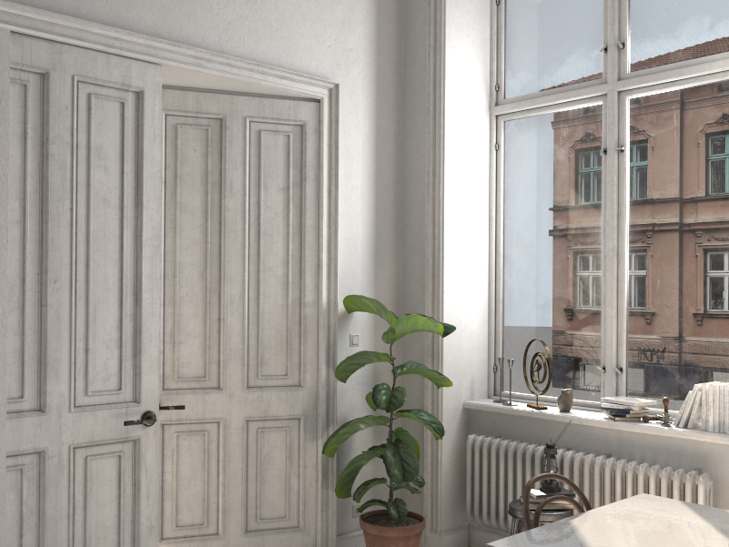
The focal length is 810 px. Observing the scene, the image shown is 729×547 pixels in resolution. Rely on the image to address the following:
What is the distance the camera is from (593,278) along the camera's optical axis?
4.94 m

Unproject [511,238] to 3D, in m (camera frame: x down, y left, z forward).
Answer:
(-0.23, -0.97, 5.39)

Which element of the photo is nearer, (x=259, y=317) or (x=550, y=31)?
(x=259, y=317)

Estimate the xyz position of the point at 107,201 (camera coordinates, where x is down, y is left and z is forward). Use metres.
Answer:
(-0.36, 1.28, 3.99)

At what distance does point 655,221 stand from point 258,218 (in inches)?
90.4

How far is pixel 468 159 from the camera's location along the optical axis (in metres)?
5.32

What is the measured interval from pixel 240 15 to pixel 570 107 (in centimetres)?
209

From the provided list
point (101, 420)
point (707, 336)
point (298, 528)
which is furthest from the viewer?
point (298, 528)

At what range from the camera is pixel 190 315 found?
4.64 m

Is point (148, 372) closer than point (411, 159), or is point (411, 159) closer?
point (148, 372)

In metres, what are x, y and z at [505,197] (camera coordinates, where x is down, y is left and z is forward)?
(-0.51, -0.94, 5.43)

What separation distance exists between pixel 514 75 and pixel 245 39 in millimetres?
1872

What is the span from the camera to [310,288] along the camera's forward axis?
192 inches

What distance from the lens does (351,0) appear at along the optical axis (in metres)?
5.11

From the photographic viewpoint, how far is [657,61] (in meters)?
4.69

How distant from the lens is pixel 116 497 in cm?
399

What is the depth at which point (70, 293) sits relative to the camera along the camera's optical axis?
3.83 metres

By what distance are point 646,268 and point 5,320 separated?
343 cm

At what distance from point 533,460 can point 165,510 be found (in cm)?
217

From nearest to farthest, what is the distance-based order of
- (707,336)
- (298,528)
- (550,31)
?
(707,336) → (298,528) → (550,31)

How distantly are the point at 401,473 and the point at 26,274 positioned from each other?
2278 millimetres

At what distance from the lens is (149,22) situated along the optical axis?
4124 millimetres
